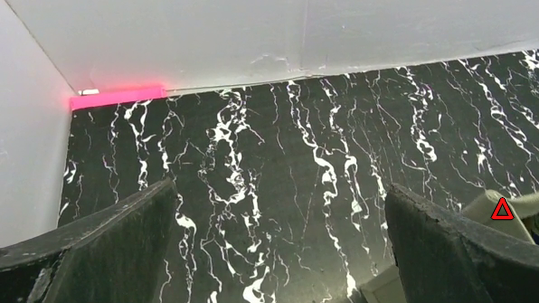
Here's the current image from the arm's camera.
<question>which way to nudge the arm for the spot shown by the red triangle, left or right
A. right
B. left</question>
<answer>A</answer>
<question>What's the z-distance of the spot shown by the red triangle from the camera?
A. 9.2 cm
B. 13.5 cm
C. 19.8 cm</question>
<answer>C</answer>
